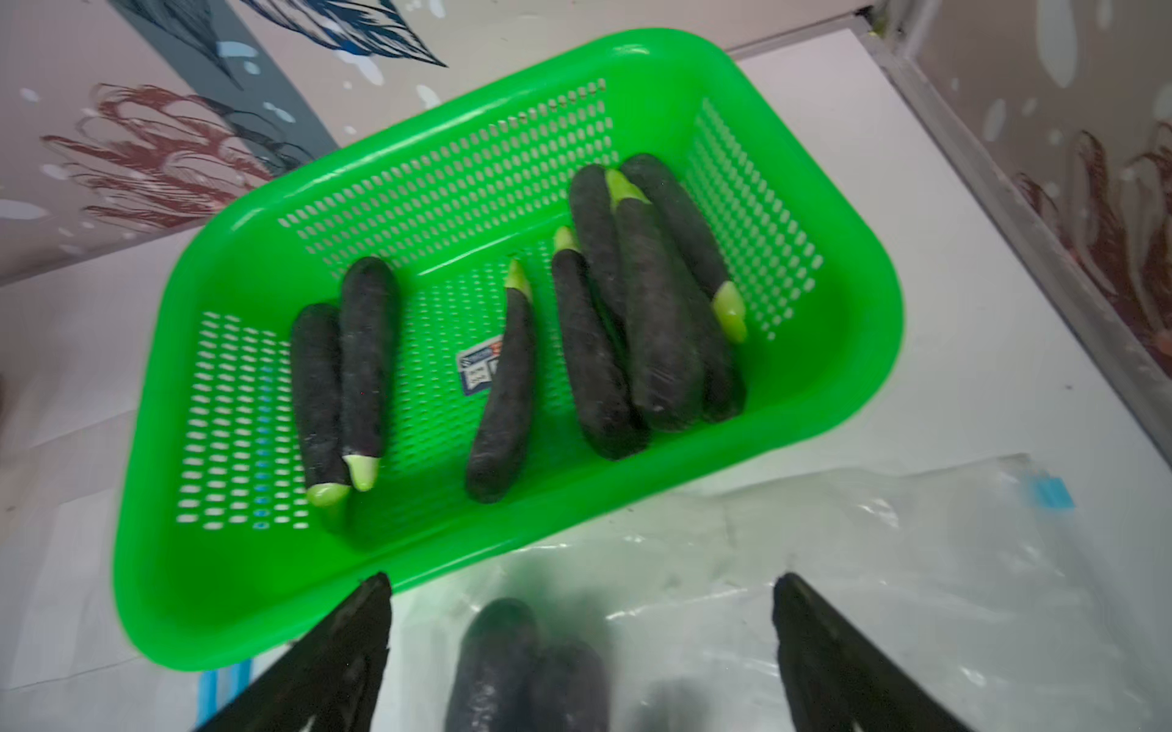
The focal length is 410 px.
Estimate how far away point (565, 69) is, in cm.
27.0
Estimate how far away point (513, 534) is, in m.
0.162
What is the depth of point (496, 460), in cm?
23.6
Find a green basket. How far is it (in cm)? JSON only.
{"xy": [445, 194], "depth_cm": 30.3}
